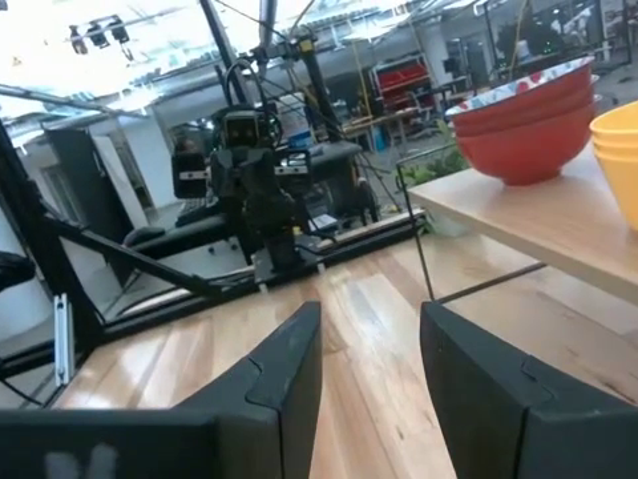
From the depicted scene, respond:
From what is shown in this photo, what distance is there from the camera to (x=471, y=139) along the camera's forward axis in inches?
13.66

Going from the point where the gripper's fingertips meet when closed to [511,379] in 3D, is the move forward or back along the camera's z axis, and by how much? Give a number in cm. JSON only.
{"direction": "back", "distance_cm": 4.4}

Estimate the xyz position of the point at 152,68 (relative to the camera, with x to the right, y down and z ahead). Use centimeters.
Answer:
(-175.6, -180.1, 458.1)

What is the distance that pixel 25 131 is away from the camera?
4.321 m

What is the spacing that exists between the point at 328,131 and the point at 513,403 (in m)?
1.600

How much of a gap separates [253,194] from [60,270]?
340mm

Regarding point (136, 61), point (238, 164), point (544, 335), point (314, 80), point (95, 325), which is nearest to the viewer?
point (544, 335)

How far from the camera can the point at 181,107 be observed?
4.759 meters

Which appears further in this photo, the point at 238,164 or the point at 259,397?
the point at 238,164

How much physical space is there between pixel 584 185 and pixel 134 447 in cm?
35.5

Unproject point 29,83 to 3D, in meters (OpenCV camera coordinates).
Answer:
(-2.823, -1.526, 4.258)

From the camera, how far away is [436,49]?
15.196 ft

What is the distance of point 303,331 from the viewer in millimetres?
86

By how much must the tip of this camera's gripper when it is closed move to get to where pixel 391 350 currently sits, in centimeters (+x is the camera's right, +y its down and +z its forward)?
(6.5, 10.0, 35.1)

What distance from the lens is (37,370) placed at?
0.732 metres

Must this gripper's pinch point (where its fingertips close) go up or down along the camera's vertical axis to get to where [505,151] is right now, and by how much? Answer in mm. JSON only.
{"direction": "up", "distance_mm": 89}

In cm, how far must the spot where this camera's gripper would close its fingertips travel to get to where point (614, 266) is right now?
15.6

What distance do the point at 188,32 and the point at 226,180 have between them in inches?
185.22

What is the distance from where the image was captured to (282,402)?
0.198 ft

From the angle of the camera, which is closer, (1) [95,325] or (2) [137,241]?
(1) [95,325]

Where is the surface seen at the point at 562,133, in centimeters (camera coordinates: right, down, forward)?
(18.3, -7.9, 31.7)

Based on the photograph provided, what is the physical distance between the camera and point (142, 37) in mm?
4499

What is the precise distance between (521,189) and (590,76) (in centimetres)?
9.5

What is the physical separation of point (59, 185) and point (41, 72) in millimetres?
1264

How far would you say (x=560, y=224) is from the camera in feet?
0.867

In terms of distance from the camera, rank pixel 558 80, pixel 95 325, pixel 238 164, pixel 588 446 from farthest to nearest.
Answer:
pixel 95 325 → pixel 238 164 → pixel 558 80 → pixel 588 446

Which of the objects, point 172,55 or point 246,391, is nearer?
point 246,391
